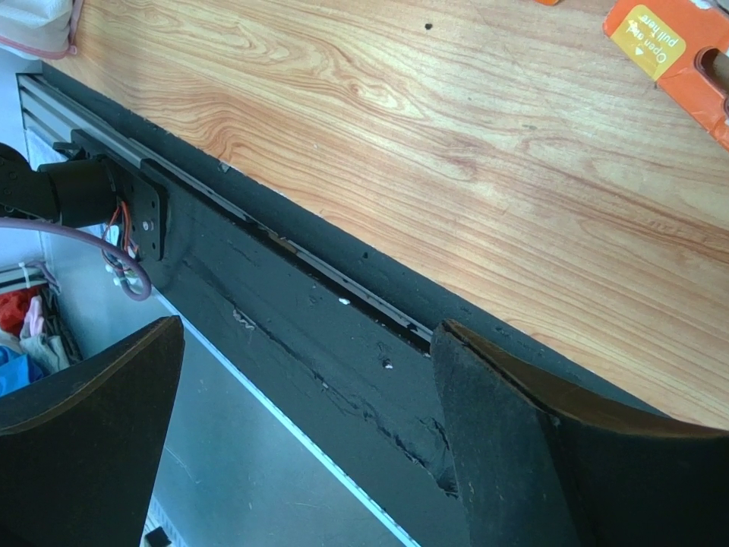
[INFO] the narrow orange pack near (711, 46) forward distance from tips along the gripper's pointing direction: 53 mm
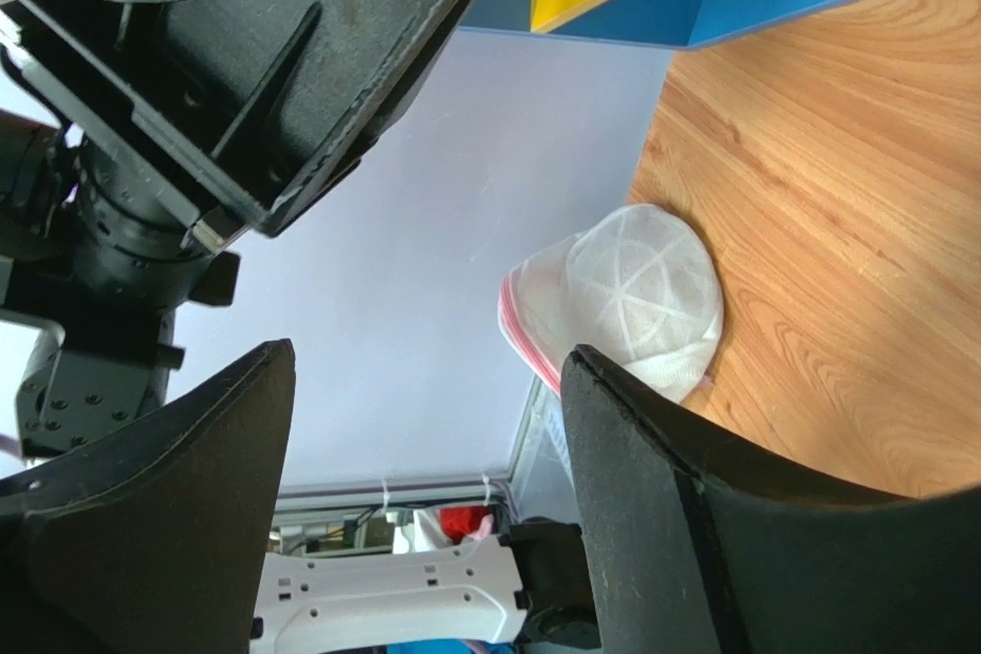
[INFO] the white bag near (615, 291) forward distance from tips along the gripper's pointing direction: 263 mm
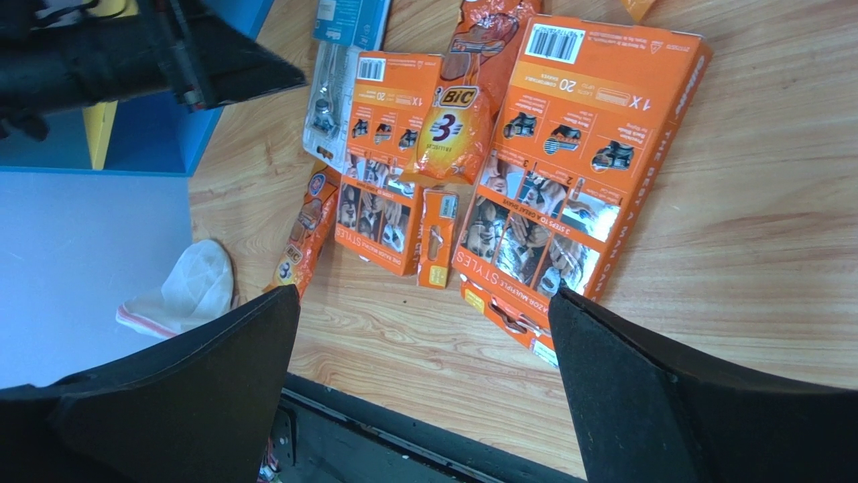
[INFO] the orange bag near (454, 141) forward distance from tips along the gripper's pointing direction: 151 mm
